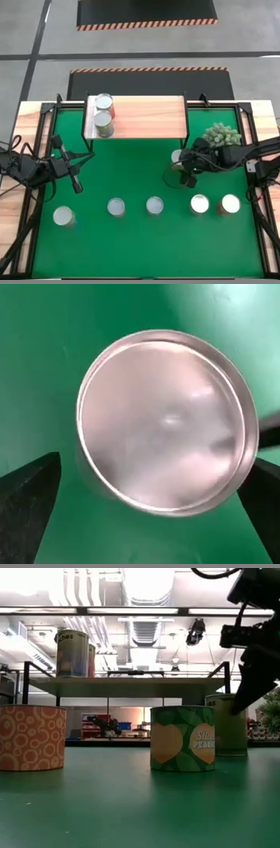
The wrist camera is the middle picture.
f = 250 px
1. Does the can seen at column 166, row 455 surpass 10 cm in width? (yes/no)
no
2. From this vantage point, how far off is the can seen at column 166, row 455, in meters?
I'd say 0.089 m.
